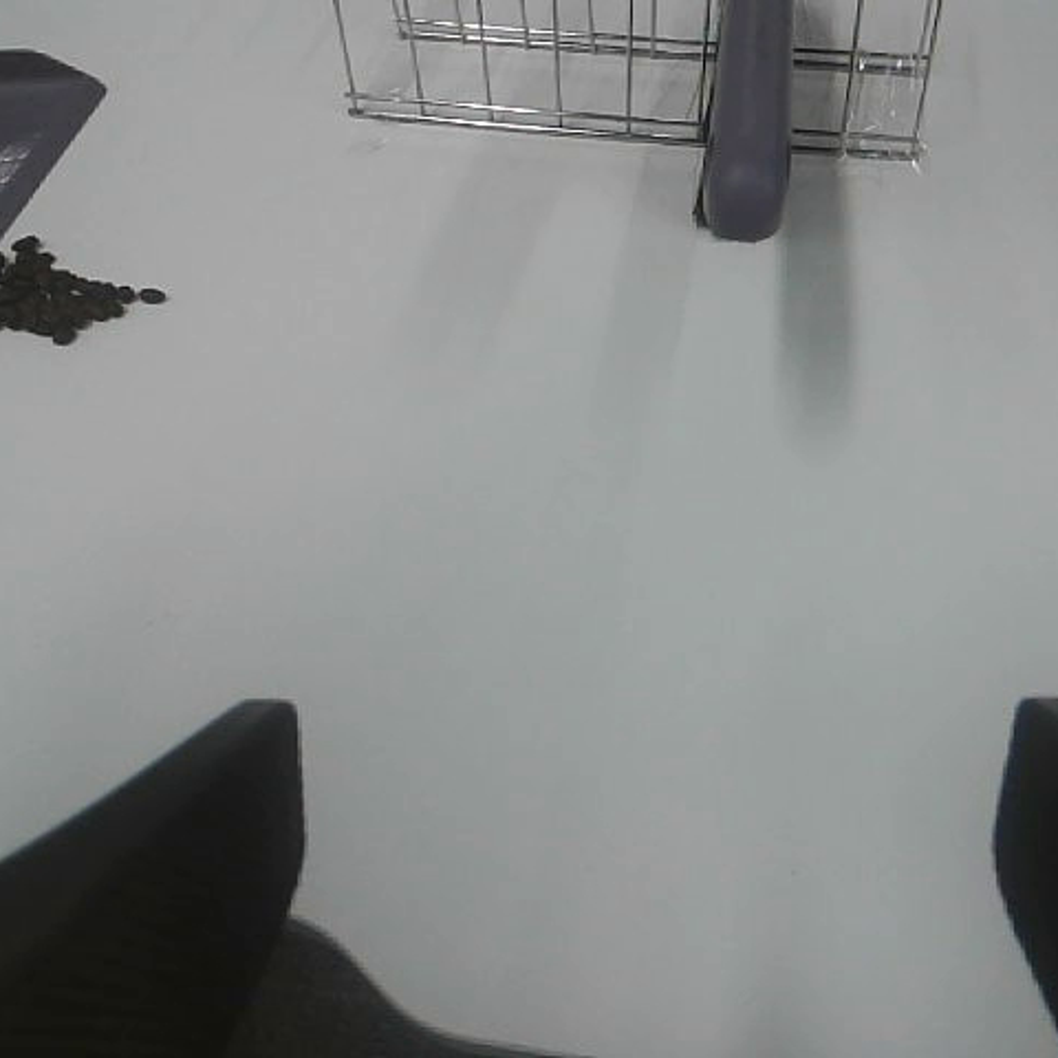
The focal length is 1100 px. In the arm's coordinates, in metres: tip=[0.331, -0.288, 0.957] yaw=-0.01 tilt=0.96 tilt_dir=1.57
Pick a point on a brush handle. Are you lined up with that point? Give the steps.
Brush handle: pixel (748, 109)
Spot straight below the gripper: below the image
Offset right in the image ~ 0.036 m
Offset up in the image ~ 0.272 m
Image right, in the arm's axes = (cos(yaw), sin(yaw)) = (cos(-0.01), sin(-0.01)) = (1.000, -0.010)
Image up, in the arm's axes = (-sin(yaw), cos(yaw)) = (0.010, 1.000)
Move = offset right * image right + offset up * image up = 0.036 * (1.000, -0.010) + 0.272 * (0.010, 1.000) = (0.039, 0.272) m
Target = tip + move = (0.331, -0.288) + (0.039, 0.272) = (0.370, -0.016) m
Distance to move = sqrt(0.039**2 + 0.272**2) = 0.275 m
Lined up (within 0.02 m)? 0.275 >= 0.02, so no
